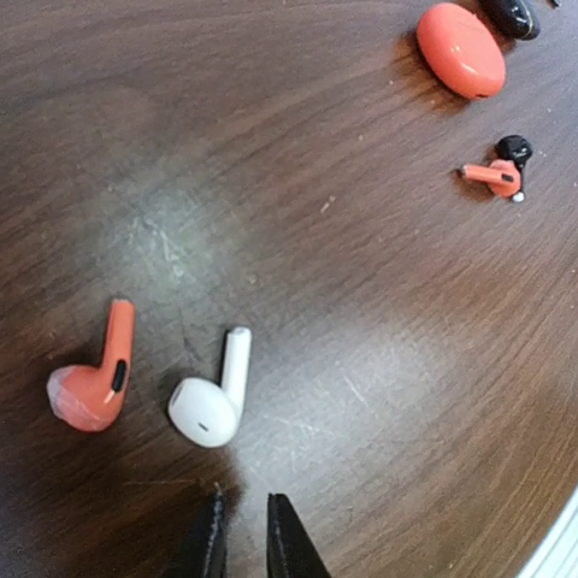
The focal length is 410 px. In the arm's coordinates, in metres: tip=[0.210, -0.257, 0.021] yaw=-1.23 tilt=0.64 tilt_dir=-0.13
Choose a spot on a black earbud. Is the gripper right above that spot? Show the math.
Black earbud: at (514, 17)
Going straight down, the gripper lands at: (247, 511)
Offset right in the picture ≈ 0.163 m
Offset up in the picture ≈ 0.231 m
Picture right, in the arm's axes = (cos(yaw), sin(yaw)) = (cos(-1.23), sin(-1.23)) = (0.334, -0.942)
Picture up, in the arm's axes = (-sin(yaw), cos(yaw)) = (0.942, 0.334)
Move = offset right * picture right + offset up * picture up = 0.163 * (0.334, -0.942) + 0.231 * (0.942, 0.334) = (0.272, -0.076) m
New position = tip + move = (0.210, -0.257) + (0.272, -0.076) = (0.482, -0.333) m
Distance to move = sqrt(0.272^2 + (-0.076)^2) = 0.282 m
Lined up (within 0.02 m)? 0.282 >= 0.02, so no
